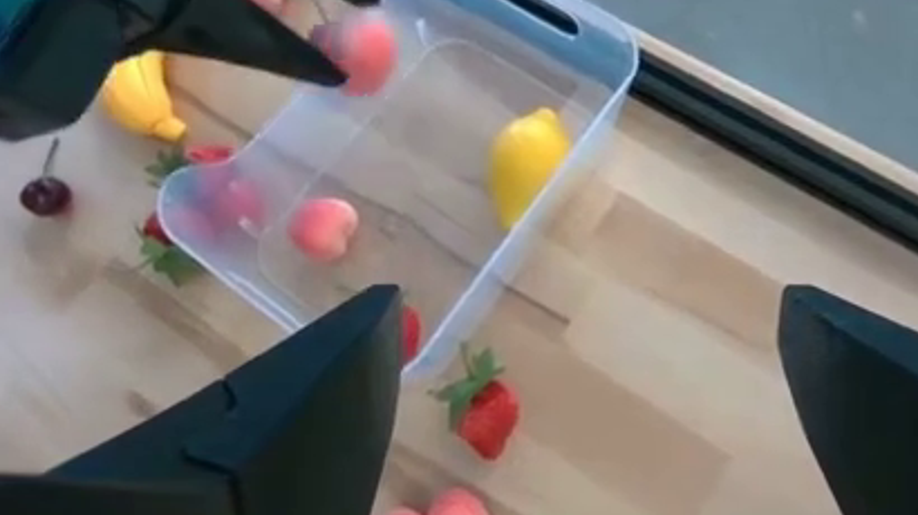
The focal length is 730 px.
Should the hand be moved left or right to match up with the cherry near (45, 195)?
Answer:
left
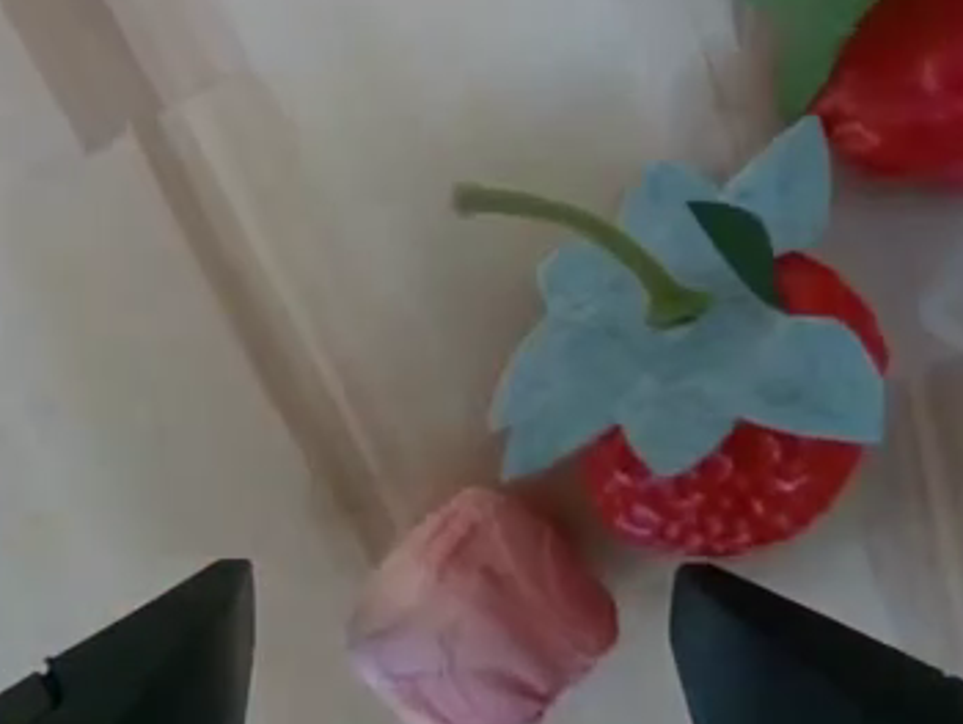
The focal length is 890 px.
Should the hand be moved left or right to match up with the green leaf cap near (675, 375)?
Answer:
right
